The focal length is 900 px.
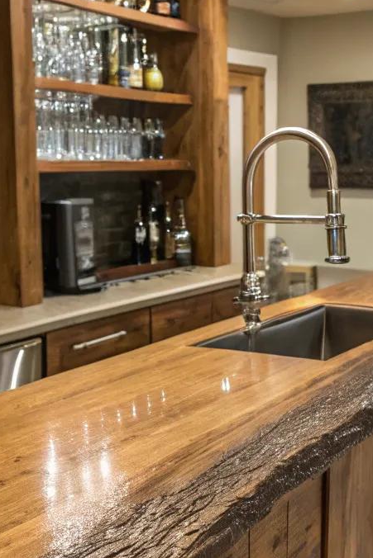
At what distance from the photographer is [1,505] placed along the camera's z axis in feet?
3.98

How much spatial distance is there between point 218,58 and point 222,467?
339 centimetres

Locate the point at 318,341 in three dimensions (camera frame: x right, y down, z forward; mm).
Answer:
(424, 202, 2890)

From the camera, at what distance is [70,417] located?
1.63 m

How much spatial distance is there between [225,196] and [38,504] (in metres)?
3.43

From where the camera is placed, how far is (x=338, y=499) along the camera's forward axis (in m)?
1.71

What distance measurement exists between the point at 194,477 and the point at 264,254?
190 inches

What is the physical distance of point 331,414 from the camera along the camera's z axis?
1.56 meters

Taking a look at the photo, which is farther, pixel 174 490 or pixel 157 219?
pixel 157 219

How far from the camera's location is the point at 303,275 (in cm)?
619

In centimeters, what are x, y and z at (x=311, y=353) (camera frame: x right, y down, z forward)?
(40, 24, 285)

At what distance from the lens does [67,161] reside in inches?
141

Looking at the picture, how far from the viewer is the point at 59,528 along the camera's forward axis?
1.12 metres

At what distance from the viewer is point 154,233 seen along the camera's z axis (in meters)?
4.54

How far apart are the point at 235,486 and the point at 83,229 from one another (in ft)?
8.47

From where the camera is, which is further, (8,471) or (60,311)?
(60,311)

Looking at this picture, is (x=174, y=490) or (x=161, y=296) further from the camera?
(x=161, y=296)

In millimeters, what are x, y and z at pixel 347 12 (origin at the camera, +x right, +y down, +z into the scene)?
(1068, -1761, 5997)

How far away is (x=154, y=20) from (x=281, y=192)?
252 centimetres

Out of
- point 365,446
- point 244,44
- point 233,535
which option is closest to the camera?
point 233,535

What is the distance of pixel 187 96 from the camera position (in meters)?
4.40

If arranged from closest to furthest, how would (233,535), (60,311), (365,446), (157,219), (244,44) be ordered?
(233,535) < (365,446) < (60,311) < (157,219) < (244,44)

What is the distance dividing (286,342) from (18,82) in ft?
4.53
